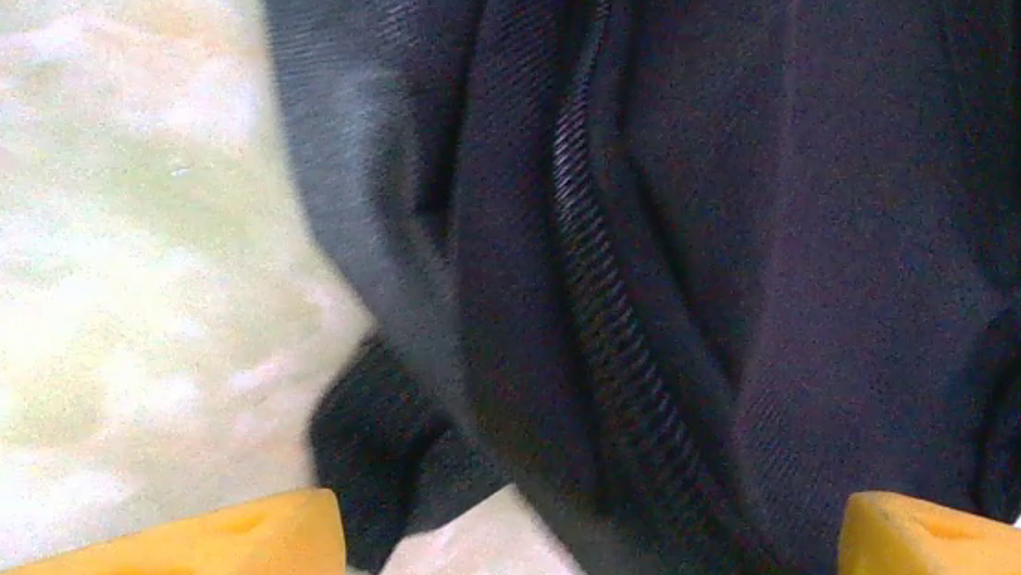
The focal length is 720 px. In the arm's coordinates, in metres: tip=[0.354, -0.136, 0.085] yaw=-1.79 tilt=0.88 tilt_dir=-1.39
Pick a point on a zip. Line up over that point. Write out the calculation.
Zip: at (711, 524)
Where the gripper would land: (590, 482)
Error right in the picture ≈ -0.002 m
Error up in the picture ≈ 0.004 m
Picture right, in the arm's axes = (cos(yaw), sin(yaw)) = (cos(-1.79), sin(-1.79)) = (-0.217, -0.976)
Picture up, in the arm's axes = (-sin(yaw), cos(yaw)) = (0.976, -0.217)
Move = error right * picture right + error up * picture up = -0.002 * (-0.217, -0.976) + 0.004 * (0.976, -0.217) = (0.004, 0.001) m
Goal = tip + move = (0.354, -0.136) + (0.004, 0.001) = (0.358, -0.135) m
Length of the move = sqrt(0.004^2 + 0.001^2) = 0.004 m
Lined up to begin with (within 0.02 m)? 0.004 < 0.02, so yes
